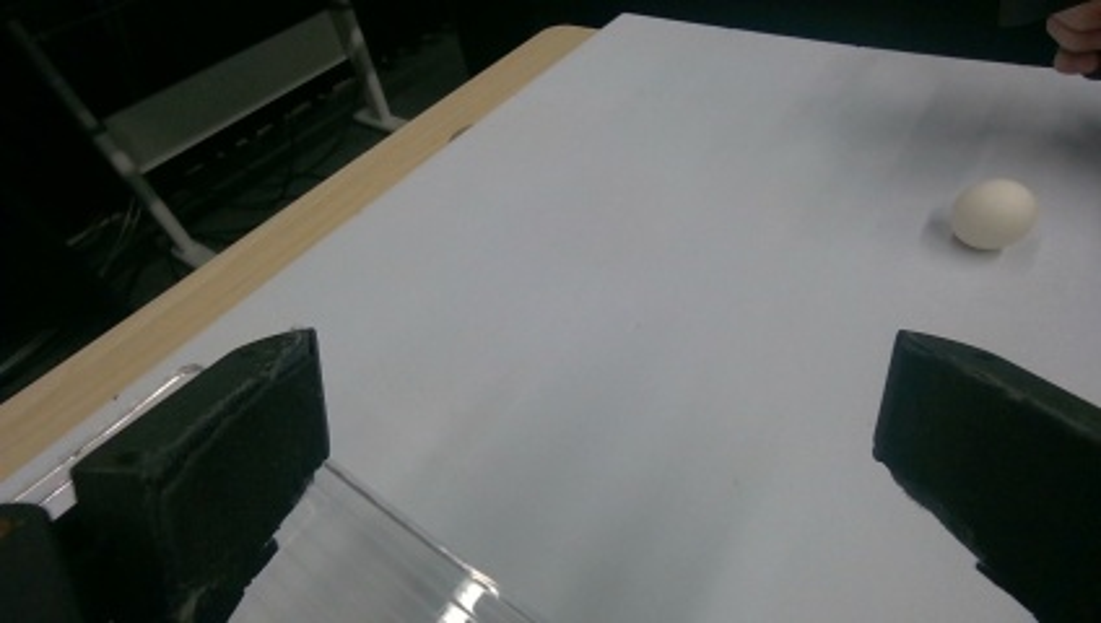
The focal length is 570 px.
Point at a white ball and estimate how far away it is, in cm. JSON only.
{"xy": [995, 203], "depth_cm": 31.3}
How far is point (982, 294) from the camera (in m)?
0.314
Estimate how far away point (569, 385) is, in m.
0.309
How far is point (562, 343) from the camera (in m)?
0.329
